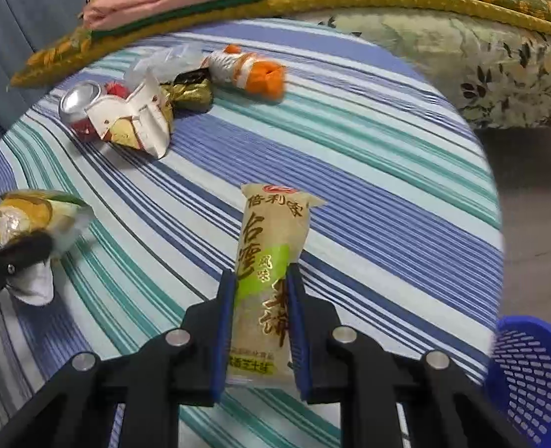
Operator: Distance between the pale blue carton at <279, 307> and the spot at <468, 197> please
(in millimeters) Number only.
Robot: Not in frame
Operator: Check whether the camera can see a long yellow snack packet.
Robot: Yes
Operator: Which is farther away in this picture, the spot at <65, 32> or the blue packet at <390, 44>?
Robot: Not in frame
